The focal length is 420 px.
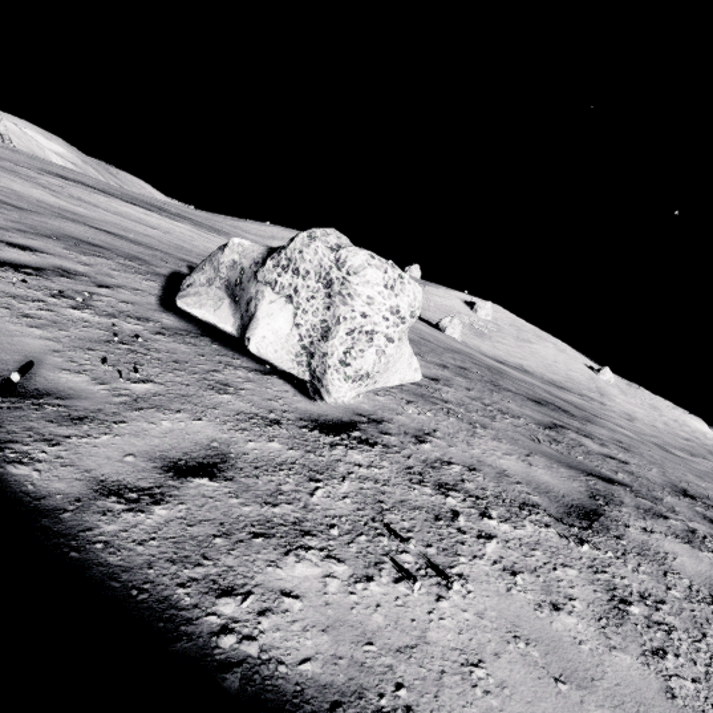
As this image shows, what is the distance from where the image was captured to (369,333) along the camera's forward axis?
3.22m

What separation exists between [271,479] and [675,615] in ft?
8.44

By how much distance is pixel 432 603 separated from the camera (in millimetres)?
1895

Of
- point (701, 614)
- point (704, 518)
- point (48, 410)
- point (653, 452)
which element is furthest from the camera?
point (653, 452)

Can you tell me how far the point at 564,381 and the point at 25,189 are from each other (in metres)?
55.6

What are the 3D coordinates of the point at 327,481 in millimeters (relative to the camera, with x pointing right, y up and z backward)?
(-173, -773, -2611)

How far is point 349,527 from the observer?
2.23 m

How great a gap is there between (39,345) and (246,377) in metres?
1.50

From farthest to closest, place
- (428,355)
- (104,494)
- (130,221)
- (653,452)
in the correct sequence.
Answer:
1. (130,221)
2. (653,452)
3. (428,355)
4. (104,494)

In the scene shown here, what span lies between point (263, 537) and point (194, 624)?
21.1 inches

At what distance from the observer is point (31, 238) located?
6241 millimetres

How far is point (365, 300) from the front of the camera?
315 cm

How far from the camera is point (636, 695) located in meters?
1.77

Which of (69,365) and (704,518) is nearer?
(69,365)

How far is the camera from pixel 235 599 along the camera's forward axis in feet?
5.18

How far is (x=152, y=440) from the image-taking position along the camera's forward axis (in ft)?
7.89

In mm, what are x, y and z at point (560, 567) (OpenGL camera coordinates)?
(1276, -1314, -2559)

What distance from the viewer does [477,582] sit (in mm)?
2150

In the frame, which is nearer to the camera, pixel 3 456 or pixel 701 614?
pixel 3 456

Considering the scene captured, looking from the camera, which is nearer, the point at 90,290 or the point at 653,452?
the point at 90,290

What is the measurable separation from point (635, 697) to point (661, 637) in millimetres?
660

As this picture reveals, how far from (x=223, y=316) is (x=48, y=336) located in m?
1.29

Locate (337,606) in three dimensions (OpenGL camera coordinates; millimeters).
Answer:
(-71, -1016, -1706)
